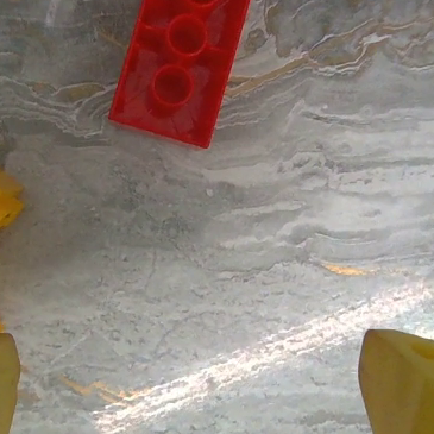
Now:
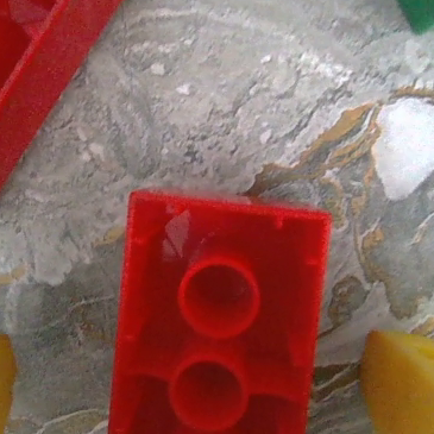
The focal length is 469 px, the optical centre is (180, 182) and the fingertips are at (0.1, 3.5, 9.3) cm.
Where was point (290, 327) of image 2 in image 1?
[233, 10]
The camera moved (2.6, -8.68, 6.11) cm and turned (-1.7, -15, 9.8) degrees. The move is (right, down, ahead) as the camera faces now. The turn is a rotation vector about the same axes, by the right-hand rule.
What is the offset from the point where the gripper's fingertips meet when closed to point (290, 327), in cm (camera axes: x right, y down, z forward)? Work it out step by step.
Same point in image 1: (233, 10)
Lens distortion: small
Without the rotation = (233, 10) rotated by (1.7, 15, -9.8) degrees = (330, -35)
Parallax in y = -35 - 327 = -362 px
Pixels from centre = -35 - 182 = -217 px
Depth = (focal length * move down - pixels from centre * move ahead) / parallax = (469 * (-8.68) - (-217) * 6.11) / (-362) = (-4070.92 - (-1325.87)) / (-362) = -2745.05 / (-362) = 7.6 cm
Right of the camera = (x - centre x) * depth / focal length = (290 - 180) * 7.6 / 469 = 1.8 cm
Down from the camera = (y - centre y) * depth / focal length = (327 - 182) * 7.6 / 469 = 2.3 cm
Offset = (right, down, depth) - fingertips = (1.8, 2.3, 7.6) - (0.1, 3.5, 9.3) = (1.7, -1.2, -1.7) cm
Would the fingertips close on that exact spot? maybe
